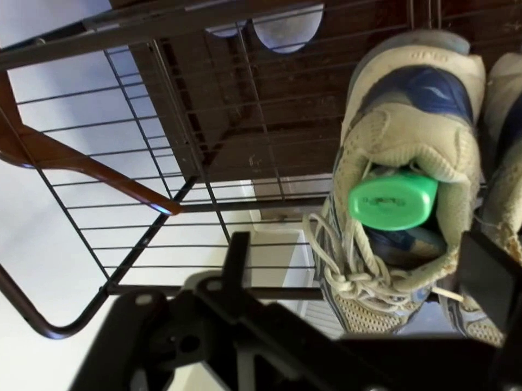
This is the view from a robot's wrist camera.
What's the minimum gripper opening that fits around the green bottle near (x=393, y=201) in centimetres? approx. 2.9 centimetres
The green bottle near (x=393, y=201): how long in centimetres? approx. 4.1 centimetres
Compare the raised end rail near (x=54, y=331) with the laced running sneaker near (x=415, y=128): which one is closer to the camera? the laced running sneaker
